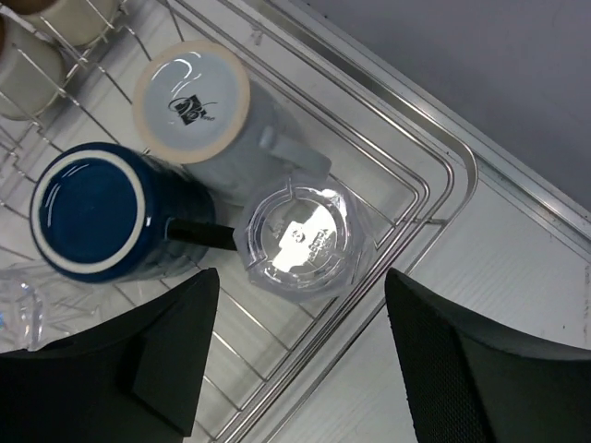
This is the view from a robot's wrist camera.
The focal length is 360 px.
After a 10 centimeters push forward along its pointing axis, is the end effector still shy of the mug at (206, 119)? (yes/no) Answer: no
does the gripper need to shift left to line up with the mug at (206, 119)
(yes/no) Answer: yes
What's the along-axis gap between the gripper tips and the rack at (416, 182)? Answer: ~5.0 inches
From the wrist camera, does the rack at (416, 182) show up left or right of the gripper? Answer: right
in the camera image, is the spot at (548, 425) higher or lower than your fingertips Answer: lower
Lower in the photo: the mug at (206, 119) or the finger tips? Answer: the finger tips
